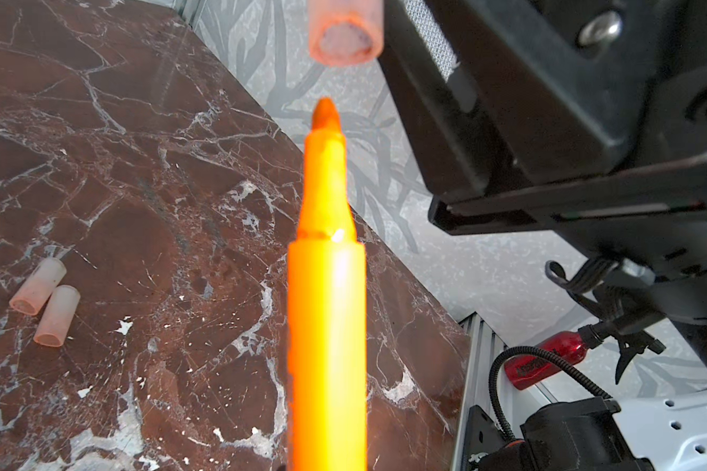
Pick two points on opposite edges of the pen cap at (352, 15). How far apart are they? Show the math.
Actual size ≈ 1.5 cm
Edge pixels: (309, 15), (383, 15)
Size in the image = 383 - 309 = 74 px
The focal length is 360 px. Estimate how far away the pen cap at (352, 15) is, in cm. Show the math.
Distance from the camera = focal length * actual size / size in the image = 360 * 1.5 / 74 = 7.3 cm
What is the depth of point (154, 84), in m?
0.44
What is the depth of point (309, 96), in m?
0.63
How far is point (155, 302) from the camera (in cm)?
28.7
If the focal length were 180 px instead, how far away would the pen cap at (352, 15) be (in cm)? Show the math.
Distance from the camera = focal length * actual size / size in the image = 180 * 1.5 / 74 = 3.6 cm
